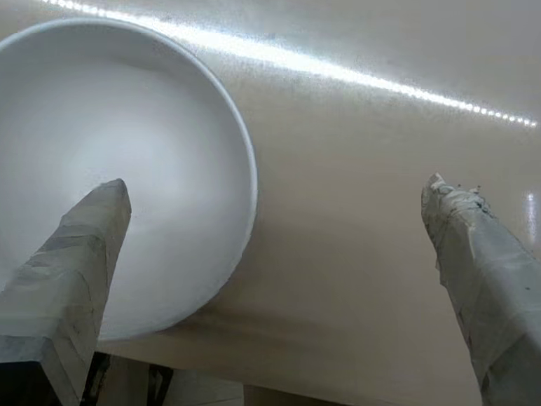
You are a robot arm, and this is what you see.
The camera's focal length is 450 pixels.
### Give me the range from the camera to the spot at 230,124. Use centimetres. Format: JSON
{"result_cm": 17.2}

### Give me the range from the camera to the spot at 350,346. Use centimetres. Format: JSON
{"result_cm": 24.6}

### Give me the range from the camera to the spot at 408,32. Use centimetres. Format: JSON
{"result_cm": 22.1}

